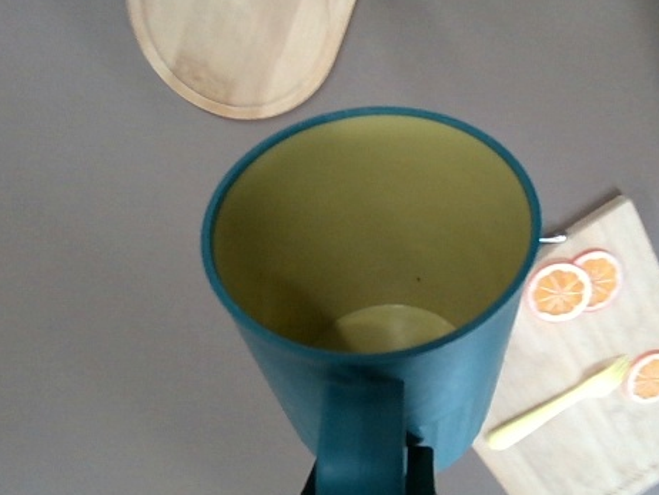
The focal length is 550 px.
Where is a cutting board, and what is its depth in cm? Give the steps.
Pixel: (238, 20)
Edges: (134, 30), (344, 30)
Apparent size = 344 - 134 = 210 px
Physical size ≈ 13.8 cm
Distance = focal length × physical size / apparent size = 550 × 13.8 / 210 = 36.1 cm
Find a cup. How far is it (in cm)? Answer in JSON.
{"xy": [371, 234], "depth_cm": 18.0}
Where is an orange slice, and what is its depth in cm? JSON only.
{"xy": [558, 290], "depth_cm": 48.9}
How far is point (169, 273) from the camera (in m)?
0.432
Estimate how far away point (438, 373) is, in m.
0.118
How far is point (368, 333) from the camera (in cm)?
20.6
